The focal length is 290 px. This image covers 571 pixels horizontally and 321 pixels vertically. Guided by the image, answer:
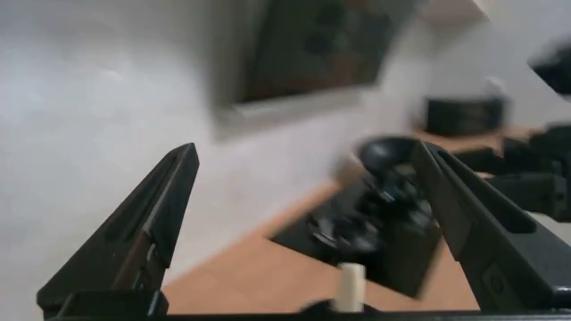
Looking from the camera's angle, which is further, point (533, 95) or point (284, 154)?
point (533, 95)

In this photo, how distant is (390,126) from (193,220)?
1.46m

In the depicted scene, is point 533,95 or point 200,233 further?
point 533,95

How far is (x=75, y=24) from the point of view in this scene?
1.587ft

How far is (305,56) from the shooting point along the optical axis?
30.23 inches

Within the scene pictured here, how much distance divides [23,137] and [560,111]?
7.980ft

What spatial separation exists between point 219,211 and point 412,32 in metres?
1.61

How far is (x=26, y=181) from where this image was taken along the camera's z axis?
0.47 m

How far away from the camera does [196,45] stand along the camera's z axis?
678mm

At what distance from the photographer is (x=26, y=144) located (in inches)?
18.03

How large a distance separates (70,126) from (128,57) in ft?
0.55

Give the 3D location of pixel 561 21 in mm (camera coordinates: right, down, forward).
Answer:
(1574, -811, 1637)

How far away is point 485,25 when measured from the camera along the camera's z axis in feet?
6.21

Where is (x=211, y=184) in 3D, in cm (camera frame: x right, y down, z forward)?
(-20.2, 5.5, 78.3)

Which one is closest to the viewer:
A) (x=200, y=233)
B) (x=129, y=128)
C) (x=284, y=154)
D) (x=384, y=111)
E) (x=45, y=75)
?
(x=45, y=75)

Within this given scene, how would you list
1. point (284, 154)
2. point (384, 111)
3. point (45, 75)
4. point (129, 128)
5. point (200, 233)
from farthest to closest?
point (384, 111)
point (284, 154)
point (200, 233)
point (129, 128)
point (45, 75)

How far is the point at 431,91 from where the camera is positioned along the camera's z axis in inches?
87.70

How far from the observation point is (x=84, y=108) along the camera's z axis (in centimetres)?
51.5

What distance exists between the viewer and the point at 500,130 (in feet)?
6.01

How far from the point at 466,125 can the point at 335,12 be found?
142.8 centimetres

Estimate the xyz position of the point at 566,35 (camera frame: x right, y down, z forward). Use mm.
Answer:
(1594, -732, 1631)

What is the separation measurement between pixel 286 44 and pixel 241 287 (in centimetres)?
58.6
